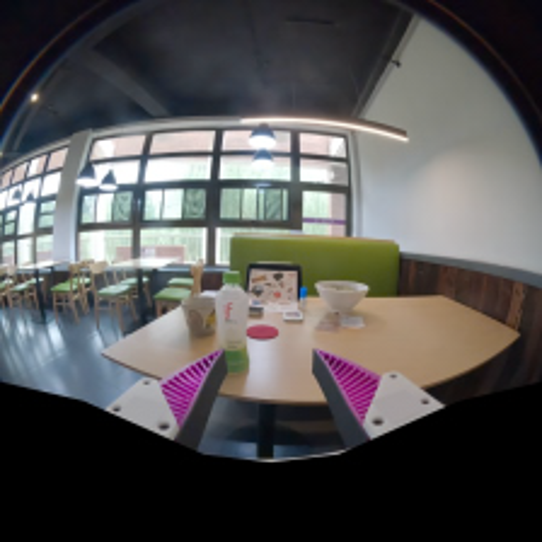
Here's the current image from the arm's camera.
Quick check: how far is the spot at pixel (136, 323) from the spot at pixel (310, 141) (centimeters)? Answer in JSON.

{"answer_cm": 386.1}

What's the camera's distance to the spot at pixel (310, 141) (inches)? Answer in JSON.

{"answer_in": 123.2}

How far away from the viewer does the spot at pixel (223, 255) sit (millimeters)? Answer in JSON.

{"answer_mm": 3432}

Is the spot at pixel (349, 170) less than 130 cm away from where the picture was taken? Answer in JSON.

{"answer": false}

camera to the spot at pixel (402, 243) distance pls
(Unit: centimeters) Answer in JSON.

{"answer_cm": 178.0}

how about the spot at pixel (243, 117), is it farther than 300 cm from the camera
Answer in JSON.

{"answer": false}

